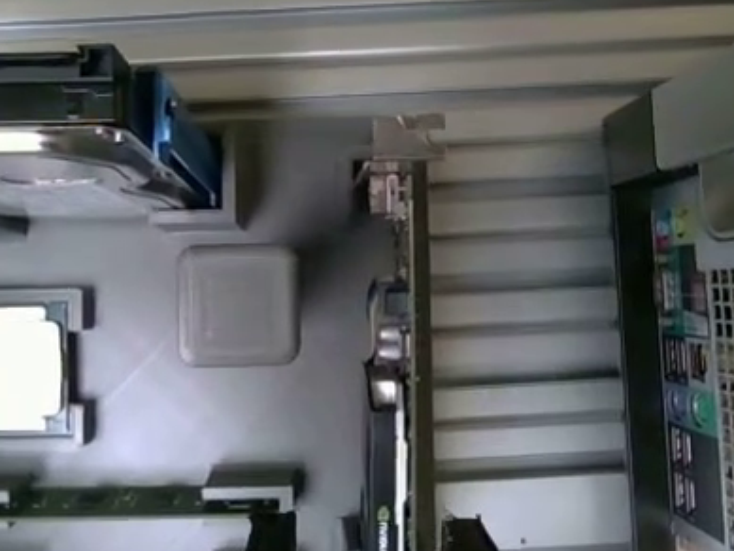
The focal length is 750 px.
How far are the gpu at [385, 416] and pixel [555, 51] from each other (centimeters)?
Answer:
18.6 centimeters
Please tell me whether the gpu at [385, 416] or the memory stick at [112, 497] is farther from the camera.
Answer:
The memory stick
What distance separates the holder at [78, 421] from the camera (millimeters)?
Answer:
295 millimeters
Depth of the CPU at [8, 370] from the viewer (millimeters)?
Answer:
290 millimeters
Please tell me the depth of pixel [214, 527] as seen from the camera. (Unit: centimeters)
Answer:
30.7 centimeters
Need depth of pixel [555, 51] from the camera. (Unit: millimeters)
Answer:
331 millimeters
